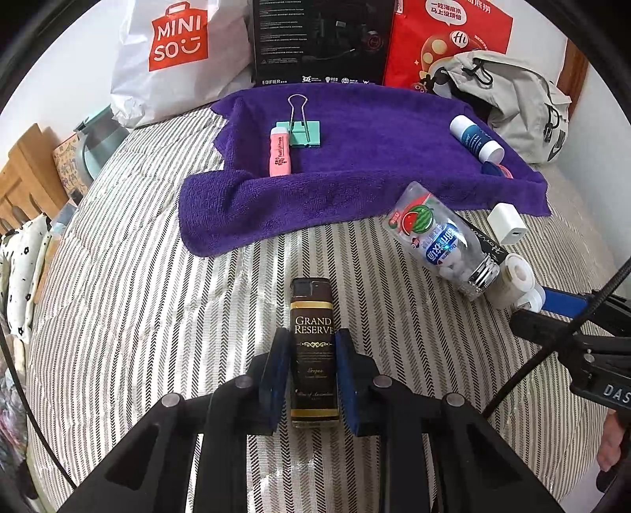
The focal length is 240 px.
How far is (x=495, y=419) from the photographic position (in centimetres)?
9.6

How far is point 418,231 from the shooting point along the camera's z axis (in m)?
0.139

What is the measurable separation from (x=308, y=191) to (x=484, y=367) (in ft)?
0.511

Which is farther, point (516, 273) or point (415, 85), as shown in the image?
point (415, 85)

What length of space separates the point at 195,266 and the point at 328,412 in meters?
0.120

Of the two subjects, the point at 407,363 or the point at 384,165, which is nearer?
the point at 407,363

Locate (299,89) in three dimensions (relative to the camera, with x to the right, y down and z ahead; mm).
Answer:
(-15, -228, 236)

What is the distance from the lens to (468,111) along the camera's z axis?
247 millimetres

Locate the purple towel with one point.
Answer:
[355, 166]

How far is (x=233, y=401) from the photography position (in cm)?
6.4

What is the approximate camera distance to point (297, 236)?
0.160 m

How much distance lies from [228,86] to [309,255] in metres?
0.324

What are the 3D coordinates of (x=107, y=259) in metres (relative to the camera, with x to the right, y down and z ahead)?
(-0.175, -0.013, 0.152)

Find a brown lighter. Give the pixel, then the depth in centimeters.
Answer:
[314,355], 10.9 centimeters

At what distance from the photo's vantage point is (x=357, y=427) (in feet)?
0.204

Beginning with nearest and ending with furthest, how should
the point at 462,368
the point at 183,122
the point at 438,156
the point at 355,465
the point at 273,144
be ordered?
1. the point at 355,465
2. the point at 462,368
3. the point at 273,144
4. the point at 438,156
5. the point at 183,122

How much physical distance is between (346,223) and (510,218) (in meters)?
0.144

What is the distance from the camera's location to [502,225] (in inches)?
6.13

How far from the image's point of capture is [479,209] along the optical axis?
0.595 ft

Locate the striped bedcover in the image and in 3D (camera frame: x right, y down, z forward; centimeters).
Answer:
(138, 276), at (-12.5, 0.2, 14.3)
